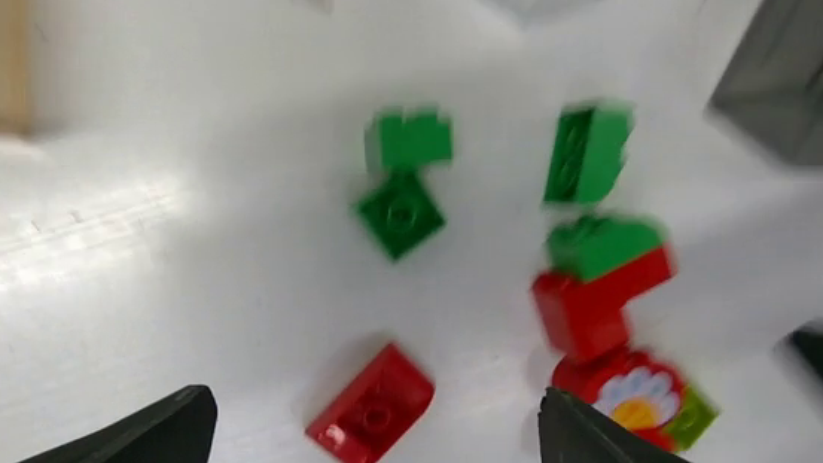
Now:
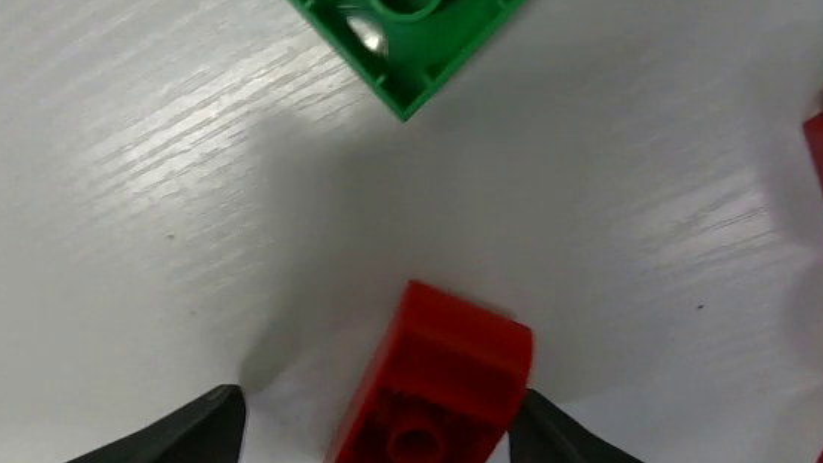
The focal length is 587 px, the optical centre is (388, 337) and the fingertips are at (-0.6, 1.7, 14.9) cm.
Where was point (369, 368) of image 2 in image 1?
[358, 380]
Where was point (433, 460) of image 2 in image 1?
[382, 427]
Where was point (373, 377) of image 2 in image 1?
[364, 385]
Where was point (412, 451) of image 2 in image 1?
[373, 422]
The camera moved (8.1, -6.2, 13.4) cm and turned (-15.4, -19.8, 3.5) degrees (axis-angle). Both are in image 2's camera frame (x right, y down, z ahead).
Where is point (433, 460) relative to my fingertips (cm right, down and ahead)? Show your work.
Same point in image 1: (382, 427)
Lens distortion: small
Without the rotation = (382, 427) rotated by (15.4, 19.8, -3.5) degrees = (594, 261)
Parallax in y = 261 - 460 = -199 px
Pixels from centre = 261 - 337 = -76 px
Depth = (focal length * move down - pixels from centre * move ahead) / parallax = (587 * (-6.2) - (-76) * 13.4) / (-199) = (-3639.4 - (-1018.4)) / (-199) = -2621 / (-199) = 13.2 cm
Right of the camera = (x - centre x) * depth / focal length = (433 - 388) * 13.2 / 587 = 1.0 cm
Down from the camera = (y - centre y) * depth / focal length = (460 - 337) * 13.2 / 587 = 2.8 cm
From the fingertips = (right, down, depth) - fingertips = (1.0, 2.8, 13.2) - (-0.6, 1.7, 14.9) = (1.6, 1.1, -1.7) cm
Between the fingers? yes
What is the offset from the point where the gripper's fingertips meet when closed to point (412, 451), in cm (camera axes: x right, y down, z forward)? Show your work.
Same point in image 1: (373, 422)
Lens distortion: small
Without the rotation = (373, 422) rotated by (15.4, 19.8, -3.5) degrees = (584, 256)
Parallax in y = 256 - 451 = -195 px
Pixels from centre = 256 - 337 = -81 px
Depth = (focal length * move down - pixels from centre * move ahead) / parallax = (587 * (-6.2) - (-81) * 13.4) / (-195) = (-3639.4 - (-1085.4)) / (-195) = -2554 / (-195) = 13.1 cm
Right of the camera = (x - centre x) * depth / focal length = (412 - 388) * 13.1 / 587 = 0.5 cm
Down from the camera = (y - centre y) * depth / focal length = (451 - 337) * 13.1 / 587 = 2.5 cm
From the fingertips = (right, down, depth) - fingertips = (0.5, 2.5, 13.1) - (-0.6, 1.7, 14.9) = (1.1, 0.8, -1.8) cm
Between the fingers? yes
